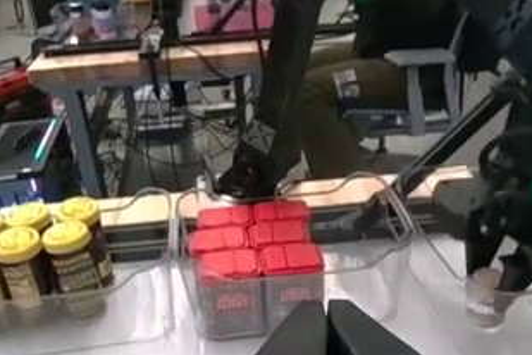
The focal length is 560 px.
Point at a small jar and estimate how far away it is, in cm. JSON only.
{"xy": [69, 240], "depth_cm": 59.2}
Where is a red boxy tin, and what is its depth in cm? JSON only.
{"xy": [291, 262], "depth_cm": 57.6}
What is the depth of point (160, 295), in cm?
66.9
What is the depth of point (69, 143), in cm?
202.8
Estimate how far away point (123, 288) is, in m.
0.678
